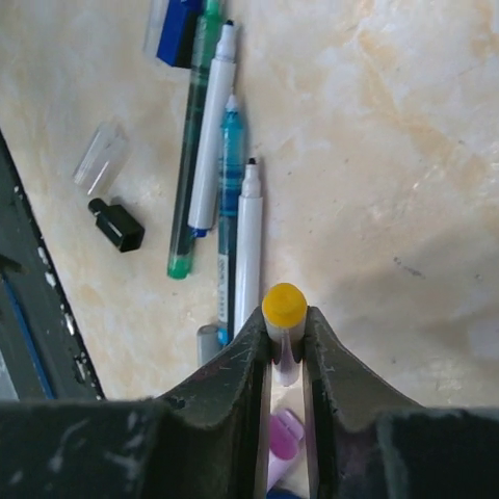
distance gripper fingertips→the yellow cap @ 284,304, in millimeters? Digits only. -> 39
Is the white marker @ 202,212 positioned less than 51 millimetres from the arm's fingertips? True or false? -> false
